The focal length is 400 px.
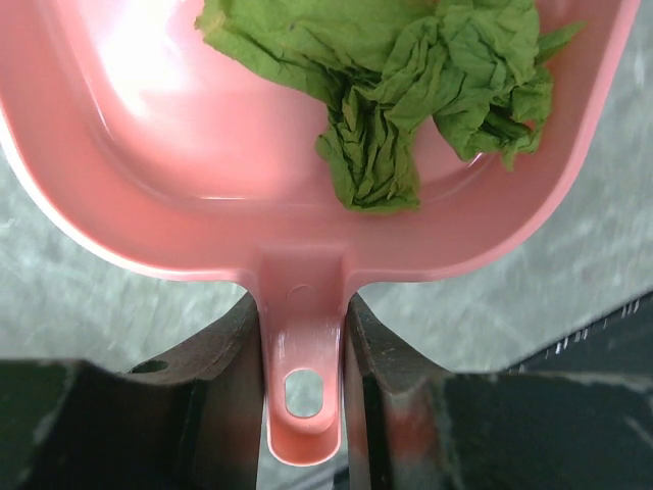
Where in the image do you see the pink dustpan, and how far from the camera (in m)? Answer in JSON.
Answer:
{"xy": [153, 184], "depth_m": 0.129}

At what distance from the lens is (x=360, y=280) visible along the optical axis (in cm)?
11.3

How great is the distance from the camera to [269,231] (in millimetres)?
127

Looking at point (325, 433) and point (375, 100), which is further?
point (325, 433)

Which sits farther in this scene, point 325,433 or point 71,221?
point 325,433

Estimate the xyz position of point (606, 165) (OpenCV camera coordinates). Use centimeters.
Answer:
(11.0, -3.2, 15.5)

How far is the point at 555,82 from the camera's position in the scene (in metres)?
0.099

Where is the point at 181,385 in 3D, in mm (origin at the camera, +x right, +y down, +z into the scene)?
(-21, 20, 58)

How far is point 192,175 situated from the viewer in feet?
0.425

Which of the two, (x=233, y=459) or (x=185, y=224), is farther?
(x=185, y=224)

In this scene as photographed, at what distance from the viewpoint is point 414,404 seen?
0.135ft

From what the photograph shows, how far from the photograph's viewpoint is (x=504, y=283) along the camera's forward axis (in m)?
0.195

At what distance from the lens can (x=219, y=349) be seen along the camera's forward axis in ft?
0.286

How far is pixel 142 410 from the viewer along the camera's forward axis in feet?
0.147

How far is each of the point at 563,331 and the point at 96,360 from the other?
291 millimetres

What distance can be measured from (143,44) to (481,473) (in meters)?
0.124

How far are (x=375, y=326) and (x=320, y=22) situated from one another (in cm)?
7.4
